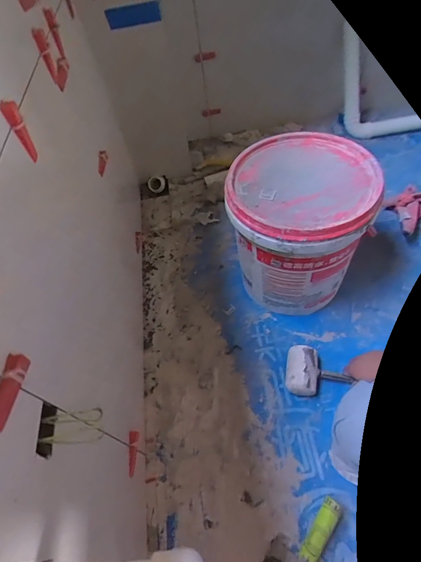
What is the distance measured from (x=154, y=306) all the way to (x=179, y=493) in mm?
460

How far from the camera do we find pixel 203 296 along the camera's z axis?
3.113 ft

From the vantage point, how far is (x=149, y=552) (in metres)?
0.622

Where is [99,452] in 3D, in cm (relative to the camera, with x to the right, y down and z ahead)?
(-23.3, 35.8, 69.9)

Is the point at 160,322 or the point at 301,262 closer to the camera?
the point at 301,262

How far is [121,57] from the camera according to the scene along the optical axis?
1.007 m

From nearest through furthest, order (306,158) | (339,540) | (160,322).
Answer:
(339,540) → (306,158) → (160,322)

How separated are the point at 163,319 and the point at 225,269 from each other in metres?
0.238

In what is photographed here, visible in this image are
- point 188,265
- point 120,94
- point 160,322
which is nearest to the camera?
point 160,322

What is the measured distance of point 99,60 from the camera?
1006mm

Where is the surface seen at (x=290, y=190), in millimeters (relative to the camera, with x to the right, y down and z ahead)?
(167, -187, 699)

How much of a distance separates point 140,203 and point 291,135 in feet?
2.002

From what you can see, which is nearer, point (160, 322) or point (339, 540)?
point (339, 540)

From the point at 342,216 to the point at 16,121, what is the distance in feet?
1.766

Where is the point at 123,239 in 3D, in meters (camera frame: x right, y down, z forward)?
(-0.287, -0.138, 1.115)

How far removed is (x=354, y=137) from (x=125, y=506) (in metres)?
1.359

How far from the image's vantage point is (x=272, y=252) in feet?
2.224

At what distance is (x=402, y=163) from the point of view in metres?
1.095

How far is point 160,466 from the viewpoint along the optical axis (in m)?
0.715

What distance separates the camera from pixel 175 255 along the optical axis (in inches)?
41.28

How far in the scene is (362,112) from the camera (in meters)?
1.314

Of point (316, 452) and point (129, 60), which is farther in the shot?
point (129, 60)

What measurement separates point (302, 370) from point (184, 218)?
24.96 inches
